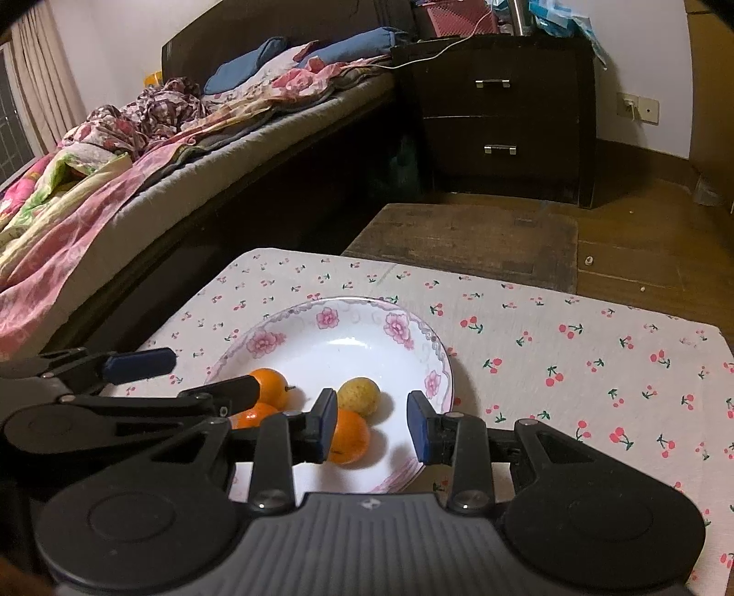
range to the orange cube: No orange cube visible.
dark nightstand visible: True.
depth at the spot at pixel (x=327, y=110): 612 mm.
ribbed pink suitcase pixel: Not in this picture.
farther object (the spot at pixel (x=591, y=116) | the cherry-print cloth at (x=574, y=358)): The spot at pixel (x=591, y=116).
nearest to cam (the spot at pixel (x=477, y=383)|the spot at pixel (x=494, y=190)): The spot at pixel (x=477, y=383).
orange visible: True.
